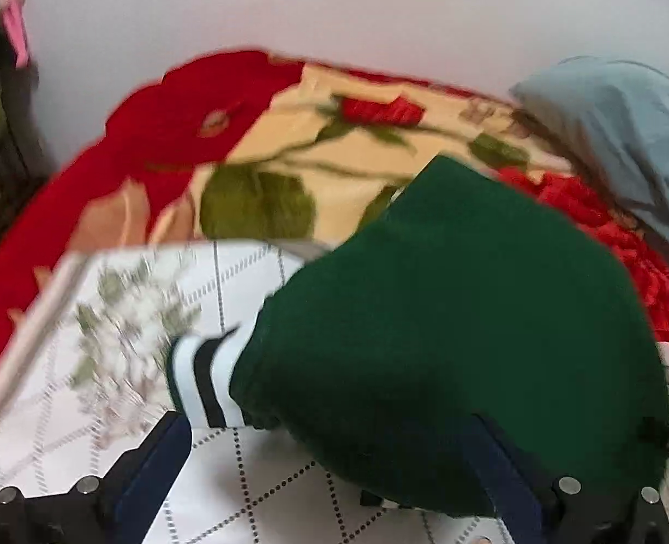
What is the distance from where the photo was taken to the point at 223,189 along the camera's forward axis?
0.364m

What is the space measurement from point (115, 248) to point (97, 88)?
0.960 m

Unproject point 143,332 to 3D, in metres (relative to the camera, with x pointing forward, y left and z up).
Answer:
(0.242, 0.158, -0.047)

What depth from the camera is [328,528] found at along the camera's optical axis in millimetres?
159

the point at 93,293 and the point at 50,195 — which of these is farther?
the point at 50,195

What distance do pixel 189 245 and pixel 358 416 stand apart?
0.815 feet

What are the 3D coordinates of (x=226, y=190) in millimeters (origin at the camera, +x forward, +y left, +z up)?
(363, 122, 95)

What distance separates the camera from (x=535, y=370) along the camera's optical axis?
0.138m

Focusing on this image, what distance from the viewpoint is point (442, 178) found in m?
0.229

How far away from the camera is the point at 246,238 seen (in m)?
0.316

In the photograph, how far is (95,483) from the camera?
2.10 inches

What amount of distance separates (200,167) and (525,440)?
0.430 meters

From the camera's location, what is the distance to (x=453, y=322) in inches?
5.89

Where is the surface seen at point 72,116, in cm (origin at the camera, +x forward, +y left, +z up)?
(86.4, 95.5, 62.6)

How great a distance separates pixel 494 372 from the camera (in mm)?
136

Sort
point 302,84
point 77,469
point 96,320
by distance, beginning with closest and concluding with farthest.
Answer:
1. point 77,469
2. point 96,320
3. point 302,84

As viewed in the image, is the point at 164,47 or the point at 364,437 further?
the point at 164,47

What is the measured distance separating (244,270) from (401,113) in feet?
1.364

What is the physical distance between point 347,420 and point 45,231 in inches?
16.48

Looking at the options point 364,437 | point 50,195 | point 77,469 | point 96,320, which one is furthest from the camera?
point 50,195

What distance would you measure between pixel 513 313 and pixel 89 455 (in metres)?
0.295

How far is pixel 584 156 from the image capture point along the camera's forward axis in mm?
418

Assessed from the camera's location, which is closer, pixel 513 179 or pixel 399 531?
pixel 399 531
